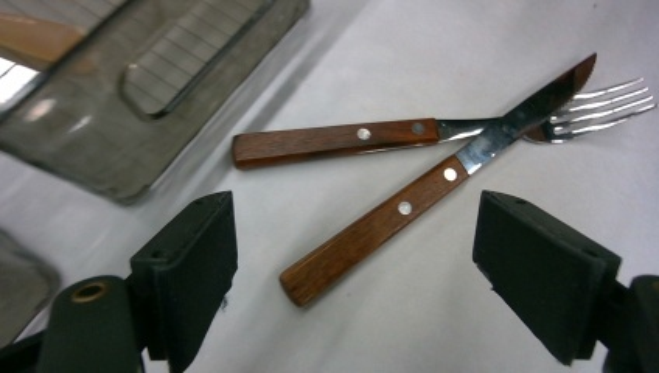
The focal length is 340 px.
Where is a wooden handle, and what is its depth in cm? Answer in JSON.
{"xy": [308, 277], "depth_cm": 13.9}
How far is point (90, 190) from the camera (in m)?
0.132
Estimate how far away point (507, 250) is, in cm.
8.6
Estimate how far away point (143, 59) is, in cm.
10.9
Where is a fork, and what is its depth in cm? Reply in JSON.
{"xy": [602, 108], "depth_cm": 18.4}
